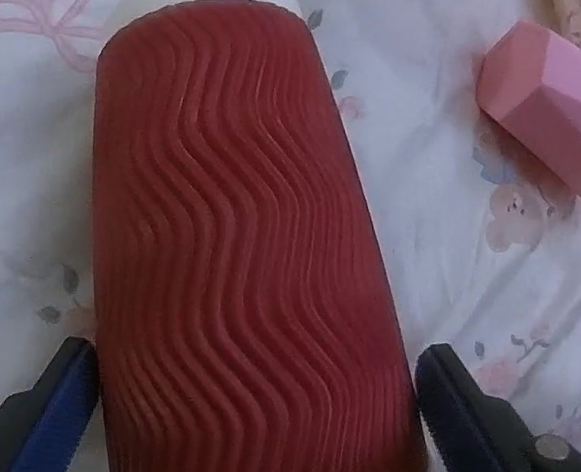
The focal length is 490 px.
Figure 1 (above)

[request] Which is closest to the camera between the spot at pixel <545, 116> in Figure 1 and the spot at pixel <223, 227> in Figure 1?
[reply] The nearer to the camera, of the spot at pixel <545, 116> in Figure 1 and the spot at pixel <223, 227> in Figure 1, is the spot at pixel <223, 227> in Figure 1.
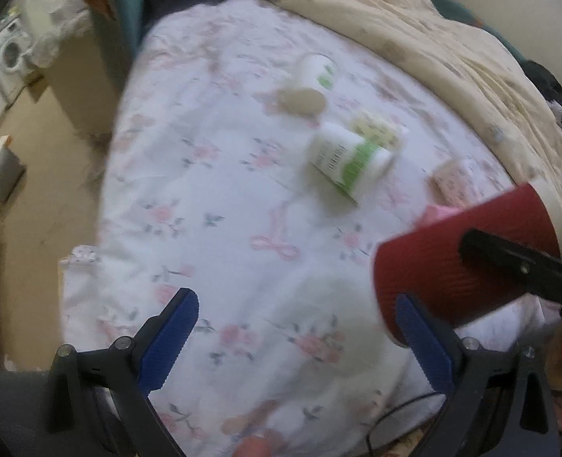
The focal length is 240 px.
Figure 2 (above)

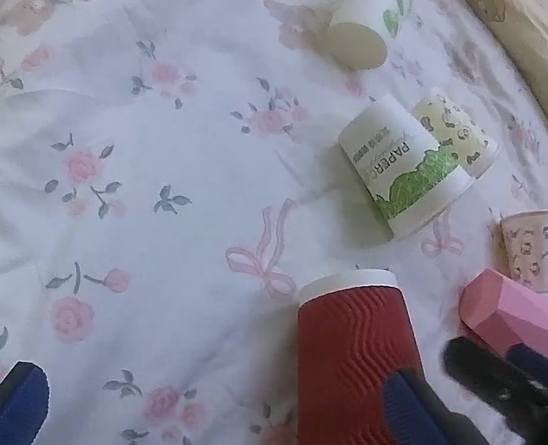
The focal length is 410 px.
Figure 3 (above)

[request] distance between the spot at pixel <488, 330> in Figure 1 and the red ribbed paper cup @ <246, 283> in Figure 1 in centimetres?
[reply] The estimated distance from the red ribbed paper cup @ <246, 283> in Figure 1 to the spot at pixel <488, 330> in Figure 1 is 14.6 centimeters.
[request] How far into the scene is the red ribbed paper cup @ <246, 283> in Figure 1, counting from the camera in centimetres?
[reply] The distance from the camera to the red ribbed paper cup @ <246, 283> in Figure 1 comes out to 8.7 centimeters.
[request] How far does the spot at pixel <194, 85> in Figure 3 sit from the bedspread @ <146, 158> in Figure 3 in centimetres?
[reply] The vector from the bedspread @ <146, 158> in Figure 3 to the spot at pixel <194, 85> in Figure 3 has a length of 6.6 centimeters.
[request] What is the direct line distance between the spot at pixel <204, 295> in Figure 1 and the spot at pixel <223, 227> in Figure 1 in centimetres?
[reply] The straight-line distance between the spot at pixel <204, 295> in Figure 1 and the spot at pixel <223, 227> in Figure 1 is 1.3 centimeters.
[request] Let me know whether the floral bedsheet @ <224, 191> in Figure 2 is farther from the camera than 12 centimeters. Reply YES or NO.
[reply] YES
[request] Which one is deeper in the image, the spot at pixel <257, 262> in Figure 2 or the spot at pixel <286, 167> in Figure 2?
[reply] Checking the spot at pixel <286, 167> in Figure 2 against the spot at pixel <257, 262> in Figure 2, the farther from the camera turns out to be the spot at pixel <286, 167> in Figure 2.
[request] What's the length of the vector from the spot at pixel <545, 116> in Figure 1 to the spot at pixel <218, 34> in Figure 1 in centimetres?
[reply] The 3D distance between the spot at pixel <545, 116> in Figure 1 and the spot at pixel <218, 34> in Figure 1 comes to 14.5 centimeters.
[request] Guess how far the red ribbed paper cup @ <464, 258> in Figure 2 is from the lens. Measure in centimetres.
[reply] Measured from the camera, the red ribbed paper cup @ <464, 258> in Figure 2 is 9.6 centimeters away.
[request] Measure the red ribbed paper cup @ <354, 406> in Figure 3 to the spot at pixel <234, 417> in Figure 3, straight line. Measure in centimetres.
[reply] The direct distance between the red ribbed paper cup @ <354, 406> in Figure 3 and the spot at pixel <234, 417> in Figure 3 works out to 6.6 centimeters.
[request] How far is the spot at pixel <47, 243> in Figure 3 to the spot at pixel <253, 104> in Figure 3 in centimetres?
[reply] The spot at pixel <47, 243> in Figure 3 and the spot at pixel <253, 104> in Figure 3 sit about 16.2 centimeters from each other.
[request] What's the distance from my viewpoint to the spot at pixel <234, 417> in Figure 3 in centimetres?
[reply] Measured from the camera, the spot at pixel <234, 417> in Figure 3 is 19.9 centimeters away.
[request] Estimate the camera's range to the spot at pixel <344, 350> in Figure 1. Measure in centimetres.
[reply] From the lens, the spot at pixel <344, 350> in Figure 1 is about 9.0 centimeters away.
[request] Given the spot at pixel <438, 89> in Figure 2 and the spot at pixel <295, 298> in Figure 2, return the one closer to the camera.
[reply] Between the spot at pixel <438, 89> in Figure 2 and the spot at pixel <295, 298> in Figure 2, the lens is nearest to the spot at pixel <295, 298> in Figure 2.
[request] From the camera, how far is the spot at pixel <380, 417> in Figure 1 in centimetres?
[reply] From where the picture was taken, the spot at pixel <380, 417> in Figure 1 is about 9.0 centimeters away.
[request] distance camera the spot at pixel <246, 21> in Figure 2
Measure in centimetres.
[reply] The distance from the camera to the spot at pixel <246, 21> in Figure 2 is 39.9 centimeters.
